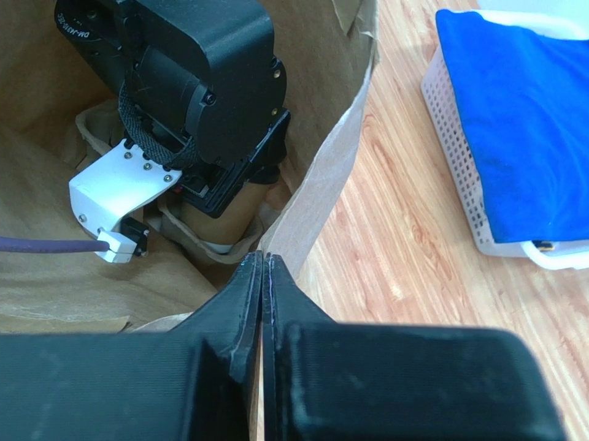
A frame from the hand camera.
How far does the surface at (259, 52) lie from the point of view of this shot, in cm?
15.6 centimetres.
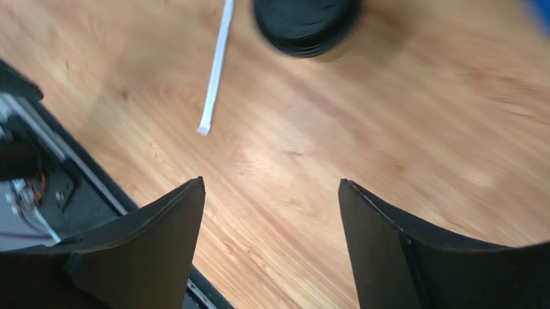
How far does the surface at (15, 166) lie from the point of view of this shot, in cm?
43.6 centimetres.
